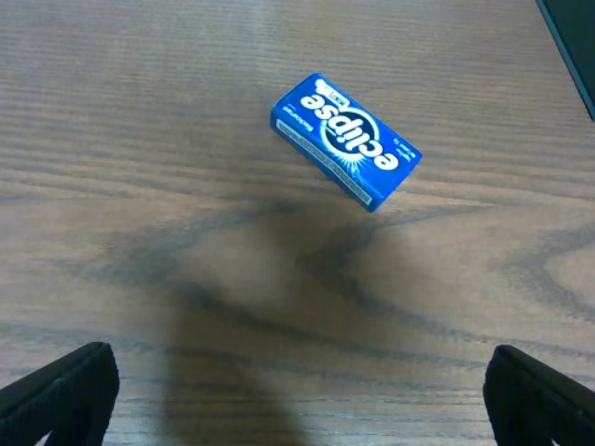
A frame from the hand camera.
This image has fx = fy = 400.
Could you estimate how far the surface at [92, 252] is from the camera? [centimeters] It's roughly 20.2 centimetres from the lens.
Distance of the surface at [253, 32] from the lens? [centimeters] Its depth is about 26.0 centimetres.
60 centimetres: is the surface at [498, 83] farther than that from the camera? no
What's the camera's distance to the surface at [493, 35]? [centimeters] I'd estimate 27.4 centimetres.
